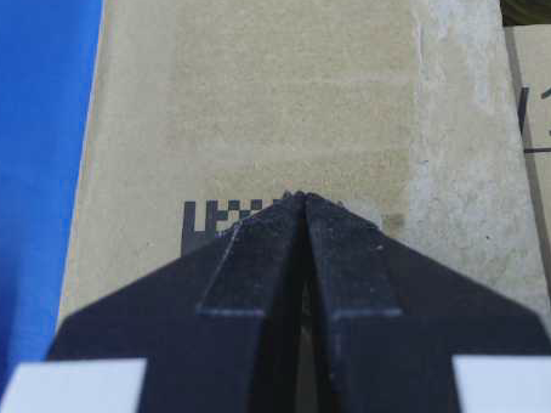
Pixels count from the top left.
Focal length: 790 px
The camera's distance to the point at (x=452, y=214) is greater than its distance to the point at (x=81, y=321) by 0.072 meters.
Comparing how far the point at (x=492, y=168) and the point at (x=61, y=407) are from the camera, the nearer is the point at (x=61, y=407).
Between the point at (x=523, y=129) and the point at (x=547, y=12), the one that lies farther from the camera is the point at (x=547, y=12).
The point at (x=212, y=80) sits 0.189 meters from the camera.
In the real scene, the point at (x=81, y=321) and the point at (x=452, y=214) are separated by 0.096 meters, point to point.
